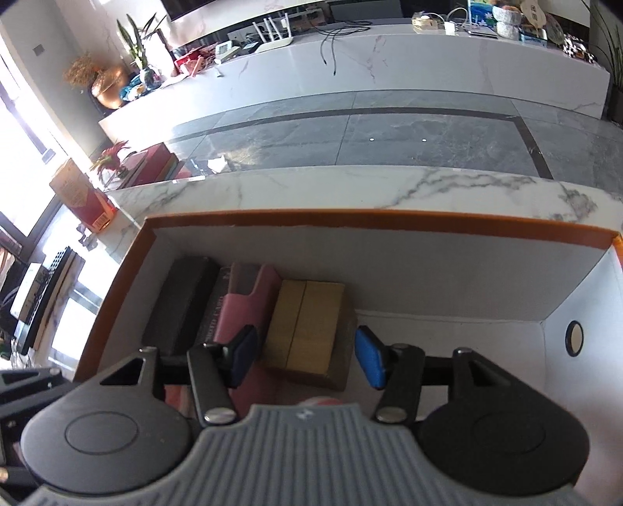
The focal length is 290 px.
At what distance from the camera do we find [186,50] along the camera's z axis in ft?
4.726

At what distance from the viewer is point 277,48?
116.0cm

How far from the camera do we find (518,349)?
6.75 inches

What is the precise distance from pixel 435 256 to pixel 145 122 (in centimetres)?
224.9

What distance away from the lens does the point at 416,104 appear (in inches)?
43.06

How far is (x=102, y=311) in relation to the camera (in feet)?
0.493

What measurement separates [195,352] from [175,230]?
0.118 meters

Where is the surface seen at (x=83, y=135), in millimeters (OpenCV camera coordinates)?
(-1934, -1105, 1782)

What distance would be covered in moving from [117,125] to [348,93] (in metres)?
1.797

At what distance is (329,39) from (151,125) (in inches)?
55.12

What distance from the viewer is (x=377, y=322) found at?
0.218 metres

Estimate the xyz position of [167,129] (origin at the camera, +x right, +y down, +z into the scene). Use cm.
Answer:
(-98.9, -95.1, 174.5)

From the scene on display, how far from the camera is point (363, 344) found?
0.113 metres

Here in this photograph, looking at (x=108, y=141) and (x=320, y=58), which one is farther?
(x=108, y=141)

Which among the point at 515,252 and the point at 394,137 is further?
the point at 394,137

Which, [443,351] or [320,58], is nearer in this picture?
[443,351]

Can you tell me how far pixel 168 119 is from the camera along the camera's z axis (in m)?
1.671
